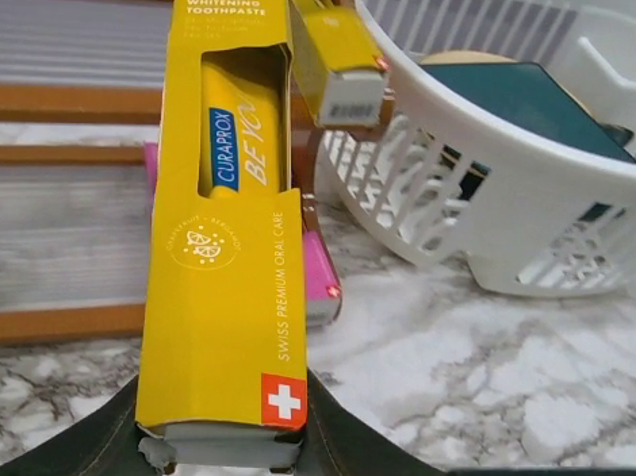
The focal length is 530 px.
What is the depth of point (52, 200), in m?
0.429
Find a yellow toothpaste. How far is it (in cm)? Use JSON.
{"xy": [242, 131], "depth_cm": 14.8}
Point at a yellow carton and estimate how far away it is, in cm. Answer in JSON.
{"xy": [223, 361], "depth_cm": 10.8}
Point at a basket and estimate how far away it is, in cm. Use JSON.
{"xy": [609, 37], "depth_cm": 56.1}
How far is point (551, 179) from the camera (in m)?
0.334
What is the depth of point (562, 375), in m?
0.424
